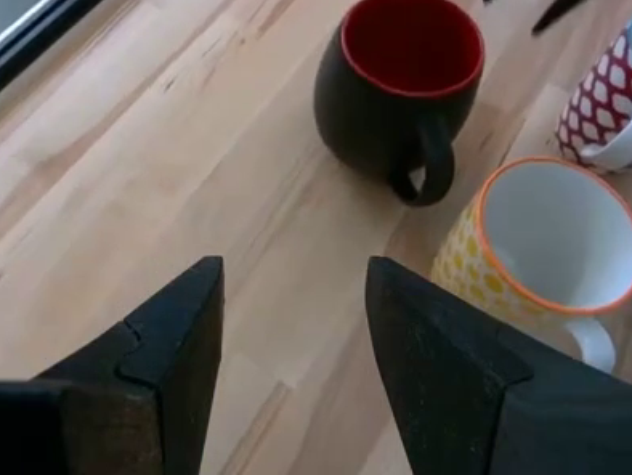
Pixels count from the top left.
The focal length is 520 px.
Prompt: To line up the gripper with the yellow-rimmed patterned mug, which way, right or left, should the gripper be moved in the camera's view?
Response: right

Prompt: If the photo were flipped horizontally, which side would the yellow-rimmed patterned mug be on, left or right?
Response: left

